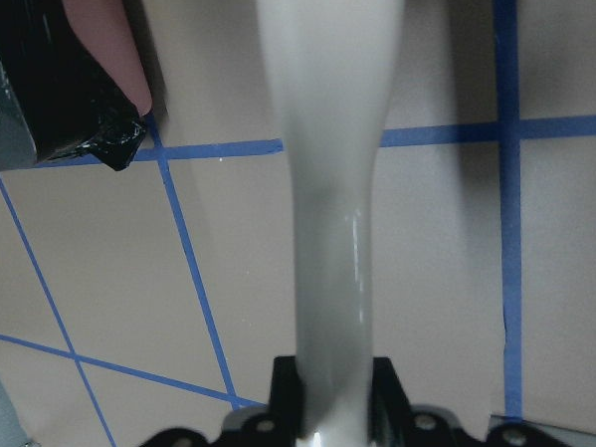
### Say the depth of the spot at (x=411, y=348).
12.3 in.

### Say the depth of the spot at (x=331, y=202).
5.2 in.

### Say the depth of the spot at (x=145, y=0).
11.6 in.

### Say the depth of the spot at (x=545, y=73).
8.3 in.

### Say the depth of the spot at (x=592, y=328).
9.8 in.

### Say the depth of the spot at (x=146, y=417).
20.9 in.

